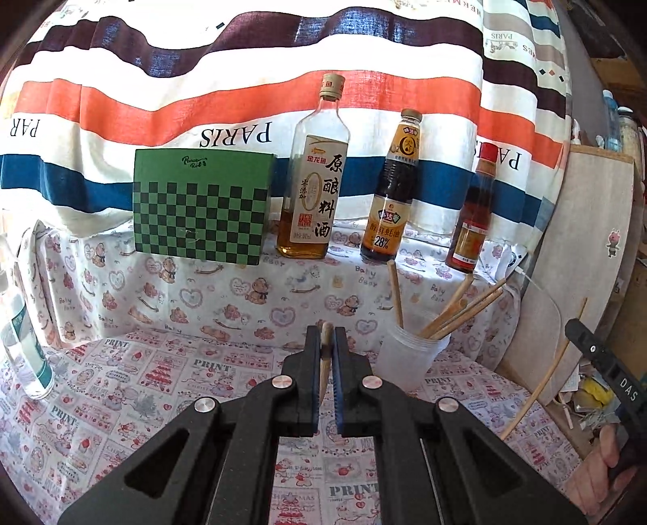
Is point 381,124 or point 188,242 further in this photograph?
point 381,124

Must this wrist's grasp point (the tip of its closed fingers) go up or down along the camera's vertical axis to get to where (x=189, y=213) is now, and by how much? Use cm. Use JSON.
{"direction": "up", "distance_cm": 10.0}

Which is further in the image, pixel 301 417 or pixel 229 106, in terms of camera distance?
pixel 229 106

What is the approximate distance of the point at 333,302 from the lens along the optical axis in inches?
14.01

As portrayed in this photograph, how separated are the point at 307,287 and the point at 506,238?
391 mm

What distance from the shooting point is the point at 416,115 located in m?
0.298

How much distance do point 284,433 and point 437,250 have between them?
0.486 m

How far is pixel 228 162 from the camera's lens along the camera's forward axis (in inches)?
9.24

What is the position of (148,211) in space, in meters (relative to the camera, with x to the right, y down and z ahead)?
(-0.209, -0.070, 0.240)

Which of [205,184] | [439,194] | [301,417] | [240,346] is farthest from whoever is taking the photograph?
[240,346]

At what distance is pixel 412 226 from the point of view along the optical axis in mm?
367

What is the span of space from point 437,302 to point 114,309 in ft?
1.747

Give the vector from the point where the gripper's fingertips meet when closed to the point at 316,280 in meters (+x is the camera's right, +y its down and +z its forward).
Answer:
(-0.007, -0.020, 0.205)

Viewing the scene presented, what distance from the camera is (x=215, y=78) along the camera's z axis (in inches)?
9.46

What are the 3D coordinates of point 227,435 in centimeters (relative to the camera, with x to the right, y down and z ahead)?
(-2.8, 4.9, 5.8)

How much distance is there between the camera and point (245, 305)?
32.7 cm

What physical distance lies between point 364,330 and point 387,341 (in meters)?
0.067

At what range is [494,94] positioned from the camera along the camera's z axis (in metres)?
0.304

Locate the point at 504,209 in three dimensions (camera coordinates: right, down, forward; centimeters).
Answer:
(34.1, -11.2, 36.2)

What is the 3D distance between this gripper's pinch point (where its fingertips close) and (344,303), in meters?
0.231

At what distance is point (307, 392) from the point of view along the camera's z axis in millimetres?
74

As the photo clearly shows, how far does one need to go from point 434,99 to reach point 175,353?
53.7cm

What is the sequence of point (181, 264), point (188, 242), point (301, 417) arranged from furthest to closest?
point (181, 264), point (188, 242), point (301, 417)

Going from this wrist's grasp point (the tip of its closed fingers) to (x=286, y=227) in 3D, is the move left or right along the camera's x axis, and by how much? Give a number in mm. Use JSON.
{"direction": "left", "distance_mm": 47}

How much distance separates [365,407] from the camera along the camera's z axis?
6.9 centimetres

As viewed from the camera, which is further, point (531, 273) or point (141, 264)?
point (531, 273)

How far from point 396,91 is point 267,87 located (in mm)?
199
